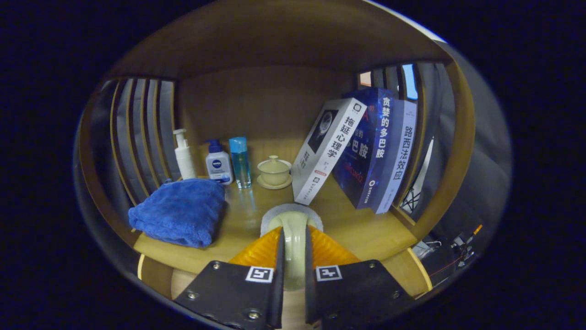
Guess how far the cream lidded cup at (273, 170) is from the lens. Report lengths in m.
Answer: 0.327 meters or so.
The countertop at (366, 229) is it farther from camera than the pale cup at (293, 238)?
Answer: Yep
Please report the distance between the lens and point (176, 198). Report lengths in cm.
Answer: I'd estimate 20.5 centimeters.
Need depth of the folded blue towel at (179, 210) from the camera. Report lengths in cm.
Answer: The camera is 17.7 centimeters from the folded blue towel at (179, 210).
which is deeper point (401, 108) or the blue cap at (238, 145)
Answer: The blue cap at (238, 145) is further away.
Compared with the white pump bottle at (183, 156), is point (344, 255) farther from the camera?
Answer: Nope
